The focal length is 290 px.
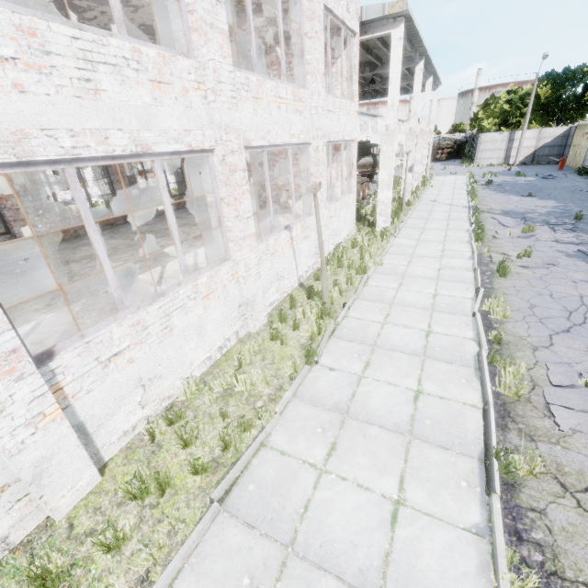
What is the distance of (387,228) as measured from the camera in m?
13.4

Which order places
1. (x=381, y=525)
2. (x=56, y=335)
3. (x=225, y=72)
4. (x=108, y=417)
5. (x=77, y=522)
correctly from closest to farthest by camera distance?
(x=381, y=525) < (x=77, y=522) < (x=108, y=417) < (x=225, y=72) < (x=56, y=335)

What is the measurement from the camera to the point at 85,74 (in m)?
3.48

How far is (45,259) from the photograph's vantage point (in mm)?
10070

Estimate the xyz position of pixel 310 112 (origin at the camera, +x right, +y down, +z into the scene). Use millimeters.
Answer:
(469, -5294, 8578)

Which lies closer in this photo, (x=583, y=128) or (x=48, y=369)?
(x=48, y=369)

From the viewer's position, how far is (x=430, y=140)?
28.4 m

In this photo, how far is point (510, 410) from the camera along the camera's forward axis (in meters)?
4.71

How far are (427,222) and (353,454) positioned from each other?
13.8 metres

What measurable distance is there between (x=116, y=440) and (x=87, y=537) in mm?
1219

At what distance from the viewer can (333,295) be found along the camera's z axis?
7.99 m

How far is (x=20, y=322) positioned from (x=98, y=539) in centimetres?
495

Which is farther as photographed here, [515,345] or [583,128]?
[583,128]

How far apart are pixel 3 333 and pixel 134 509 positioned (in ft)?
8.78

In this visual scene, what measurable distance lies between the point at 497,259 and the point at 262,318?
27.7 feet

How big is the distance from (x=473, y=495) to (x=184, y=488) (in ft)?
12.3

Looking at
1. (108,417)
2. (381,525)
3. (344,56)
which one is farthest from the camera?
(344,56)

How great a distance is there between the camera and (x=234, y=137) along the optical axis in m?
5.61

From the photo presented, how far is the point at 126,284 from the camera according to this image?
7.52 meters

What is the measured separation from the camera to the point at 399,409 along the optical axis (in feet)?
16.0

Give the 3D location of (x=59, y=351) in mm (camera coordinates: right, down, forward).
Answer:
(-2999, 734, 3756)

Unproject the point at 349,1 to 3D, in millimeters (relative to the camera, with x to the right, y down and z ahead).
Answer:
(1880, -9899, 9945)

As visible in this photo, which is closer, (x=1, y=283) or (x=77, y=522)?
(x=77, y=522)
